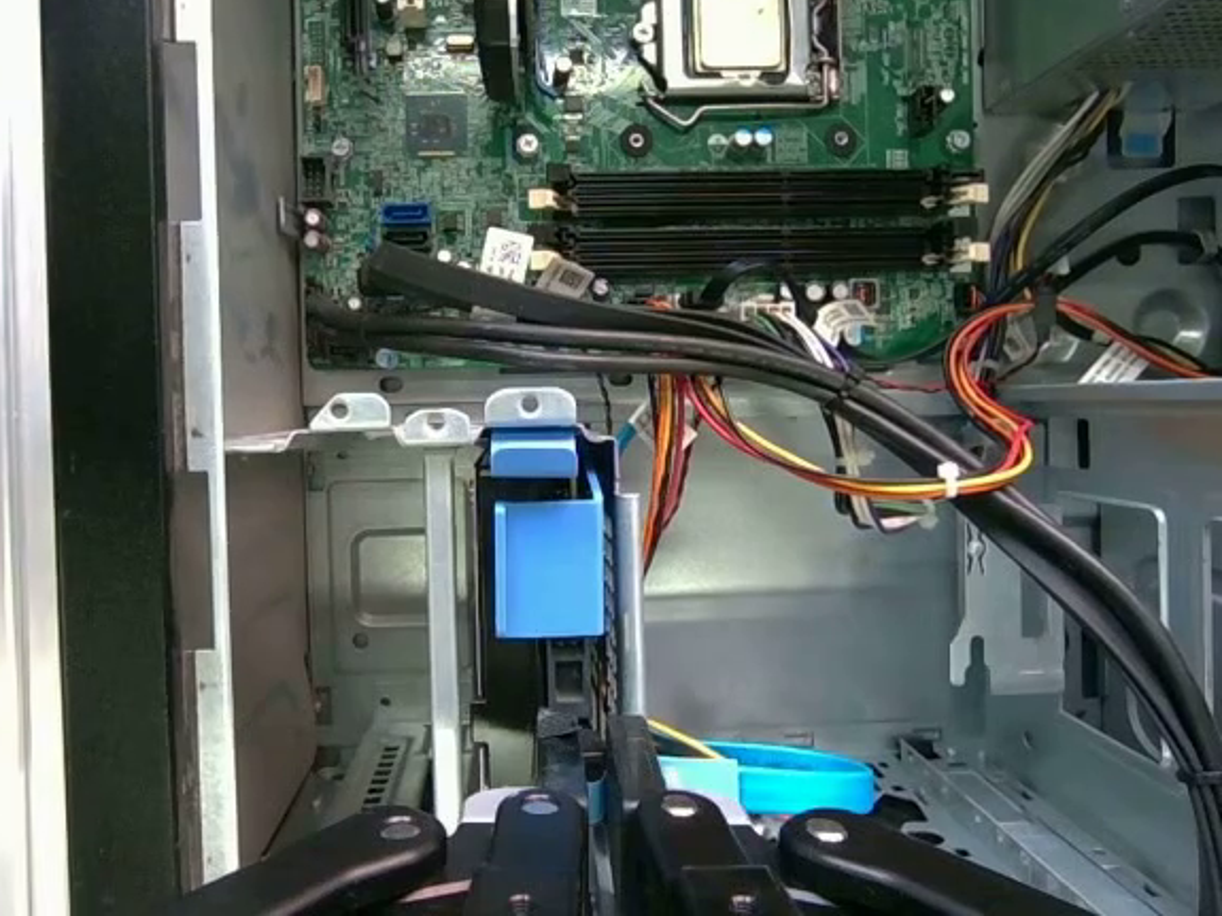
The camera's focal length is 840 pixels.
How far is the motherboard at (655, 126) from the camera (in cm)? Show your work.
Physical span ≈ 24.4 cm
Endpoints: (302, 126), (974, 126)
Apparent span = 974 - 302 = 672 px
Distance from the camera = focal length · physical span / apparent span = 840 · 24.4 / 672 = 30.5 cm
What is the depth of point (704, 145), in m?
0.301
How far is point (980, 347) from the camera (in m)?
0.291
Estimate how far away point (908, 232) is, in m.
0.298
